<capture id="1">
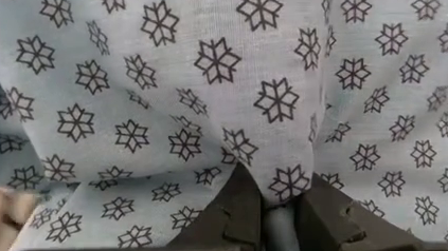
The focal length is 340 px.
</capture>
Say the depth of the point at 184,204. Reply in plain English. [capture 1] Seen from the camera, the point at 184,204 lies at a depth of 10.6 cm.
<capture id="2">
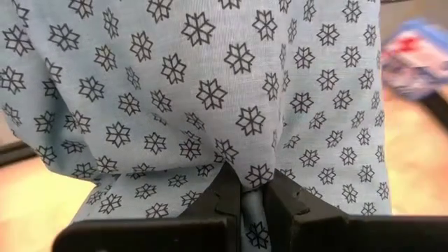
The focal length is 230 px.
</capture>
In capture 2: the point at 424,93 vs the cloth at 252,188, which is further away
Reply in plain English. Comparing how far the point at 424,93 and the cloth at 252,188 are from the camera, the farther is the point at 424,93.
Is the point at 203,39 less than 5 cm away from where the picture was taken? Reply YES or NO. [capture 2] NO.
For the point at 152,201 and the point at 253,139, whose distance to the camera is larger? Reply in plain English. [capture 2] Comparing how far the point at 152,201 and the point at 253,139 are from the camera, the farther is the point at 152,201.
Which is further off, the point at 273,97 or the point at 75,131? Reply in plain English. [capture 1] Of the point at 273,97 and the point at 75,131, the one farther from the camera is the point at 75,131.
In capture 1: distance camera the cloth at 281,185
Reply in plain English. The camera depth at the cloth at 281,185 is 8.5 cm.
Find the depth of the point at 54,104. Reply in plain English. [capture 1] The point at 54,104 sits 10.1 cm from the camera.
